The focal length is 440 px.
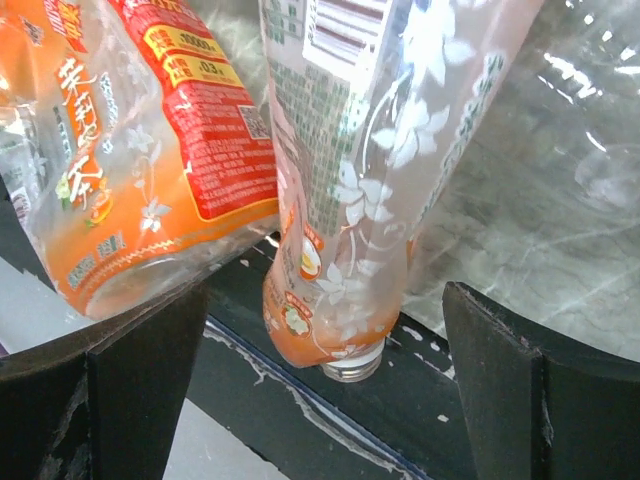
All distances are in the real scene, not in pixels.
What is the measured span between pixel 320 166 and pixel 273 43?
31 millimetres

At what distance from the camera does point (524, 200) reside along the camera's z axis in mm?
157

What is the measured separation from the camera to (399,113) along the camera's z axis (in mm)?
84

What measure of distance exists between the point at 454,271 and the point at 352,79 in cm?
11.0

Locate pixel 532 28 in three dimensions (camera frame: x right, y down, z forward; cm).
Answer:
(7.3, -7.3, 14.4)

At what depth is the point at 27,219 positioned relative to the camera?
0.663ft

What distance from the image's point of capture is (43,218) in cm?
19.0

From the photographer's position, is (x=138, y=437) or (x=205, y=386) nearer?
(x=138, y=437)

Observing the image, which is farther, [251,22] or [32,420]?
[251,22]

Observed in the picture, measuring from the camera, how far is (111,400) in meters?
0.091

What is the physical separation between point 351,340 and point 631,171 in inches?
4.35

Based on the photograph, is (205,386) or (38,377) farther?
(205,386)

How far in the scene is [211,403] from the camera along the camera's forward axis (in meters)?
0.248

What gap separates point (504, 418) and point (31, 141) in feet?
0.724

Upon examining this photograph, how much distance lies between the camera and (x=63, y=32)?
0.176m

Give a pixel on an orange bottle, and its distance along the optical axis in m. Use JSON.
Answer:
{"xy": [359, 149], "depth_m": 0.092}

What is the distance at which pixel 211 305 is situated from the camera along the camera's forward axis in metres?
0.234

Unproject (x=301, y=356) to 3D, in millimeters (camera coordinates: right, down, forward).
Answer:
(-6, 37, 140)
